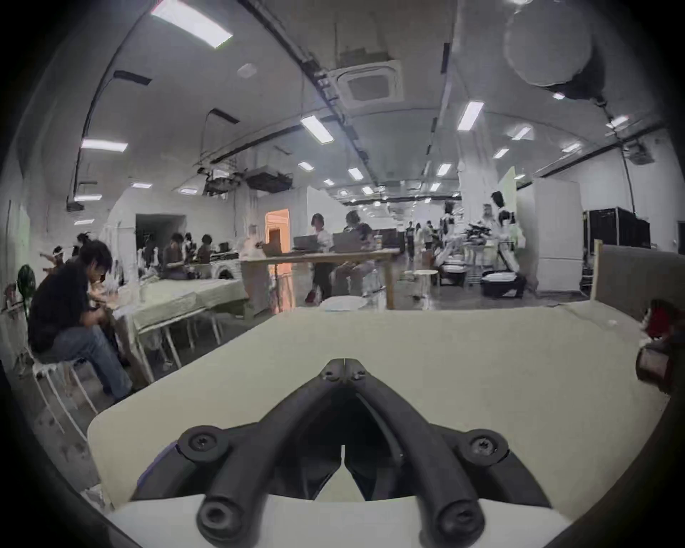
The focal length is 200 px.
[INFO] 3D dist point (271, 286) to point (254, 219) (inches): 224
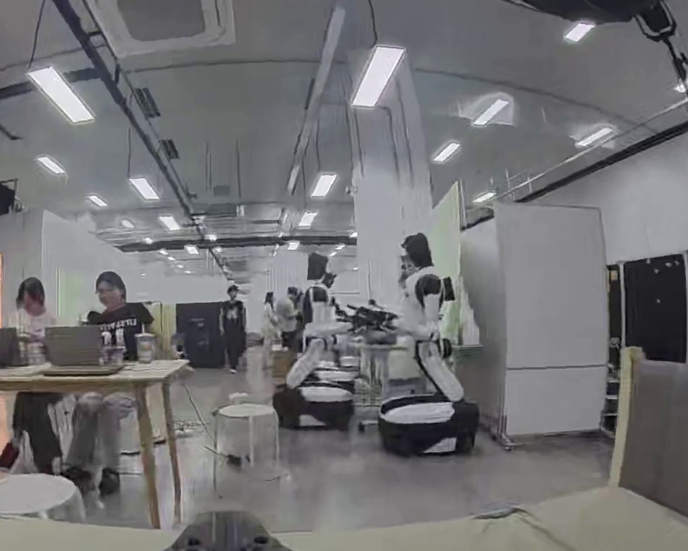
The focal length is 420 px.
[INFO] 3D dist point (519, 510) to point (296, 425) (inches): 109
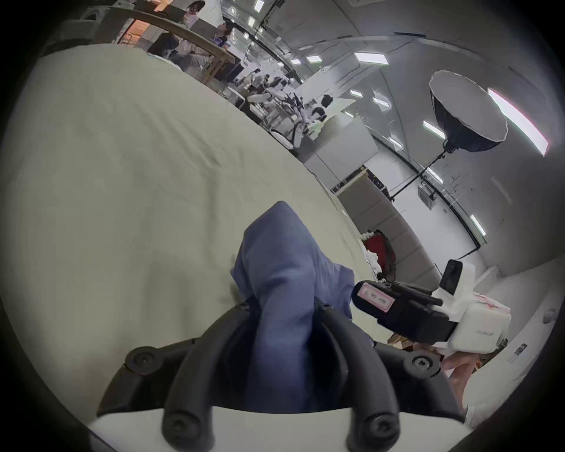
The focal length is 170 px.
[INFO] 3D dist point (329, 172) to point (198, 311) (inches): 146
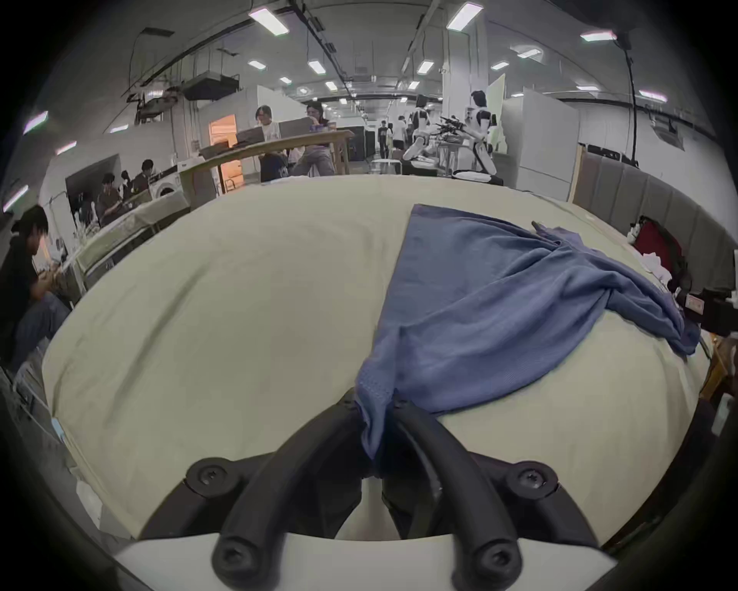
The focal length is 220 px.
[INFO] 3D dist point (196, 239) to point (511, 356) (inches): 23
